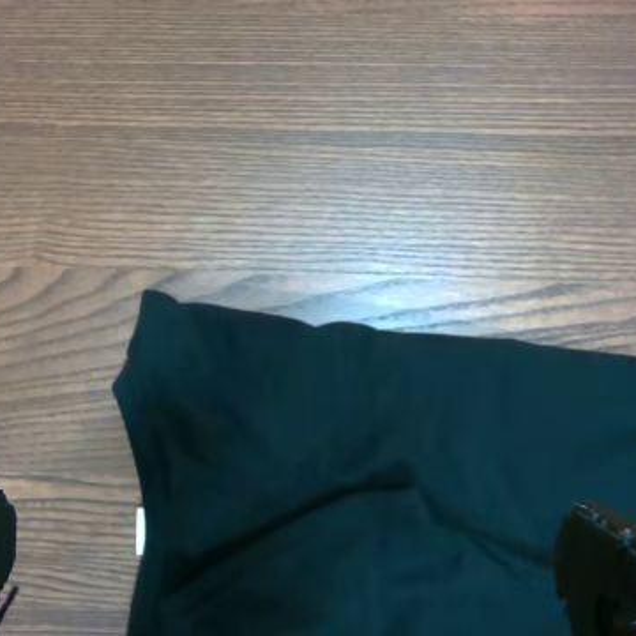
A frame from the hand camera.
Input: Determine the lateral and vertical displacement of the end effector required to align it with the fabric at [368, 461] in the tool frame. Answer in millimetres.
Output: 44 right, 140 down
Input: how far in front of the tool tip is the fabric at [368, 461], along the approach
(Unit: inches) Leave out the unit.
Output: 7.2
